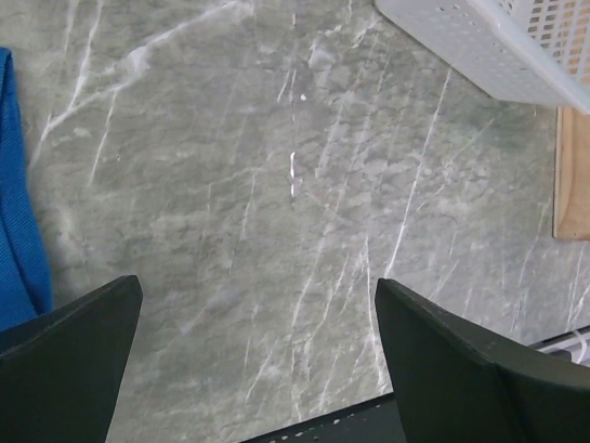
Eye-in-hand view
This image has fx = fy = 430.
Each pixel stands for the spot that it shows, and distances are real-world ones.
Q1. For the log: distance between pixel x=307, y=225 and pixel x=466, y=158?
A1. 20.6 cm.

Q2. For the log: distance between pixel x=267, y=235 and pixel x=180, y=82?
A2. 11.9 cm.

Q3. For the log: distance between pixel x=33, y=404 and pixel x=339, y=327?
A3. 29.1 cm.

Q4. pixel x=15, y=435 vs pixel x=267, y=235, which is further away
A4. Pixel x=267, y=235.

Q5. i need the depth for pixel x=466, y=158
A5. 43.7 cm.

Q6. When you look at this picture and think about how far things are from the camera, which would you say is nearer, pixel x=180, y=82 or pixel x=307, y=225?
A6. Pixel x=180, y=82.

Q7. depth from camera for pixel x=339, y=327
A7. 35.3 cm.

